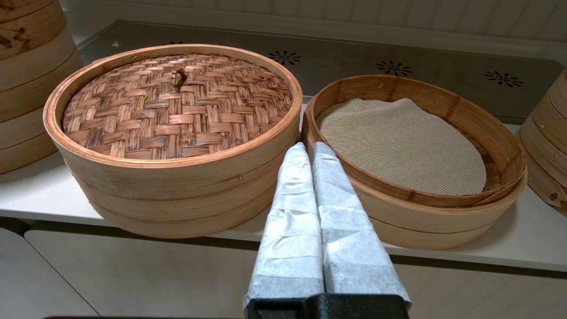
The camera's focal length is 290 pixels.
Which is the closer of the two, the bamboo steamer lid at (176, 106) or point (141, 297)?
bamboo steamer lid at (176, 106)
For this image, is the beige cloth liner at (398, 146) less than 200 mm away from the camera? Write 1 for yes and 0 for no.
0
Distance from camera to point (57, 176): does it exceed 200 mm? Write 1 for yes and 0 for no.
1
In three-dimensional space, how far apart are the bamboo steamer lid at (176, 106) and the beige cloth liner at (398, 146) in millimetres? Just the number.
287
Guess how far point (246, 107) is from the lens. (Unit: millimetres) Just the number.
308
Camera distance of point (42, 227) in millimetres? Just the number.
346
Are the camera and point (455, 79) separated by more than 1000 mm? Write 1 for yes and 0 for no.
0
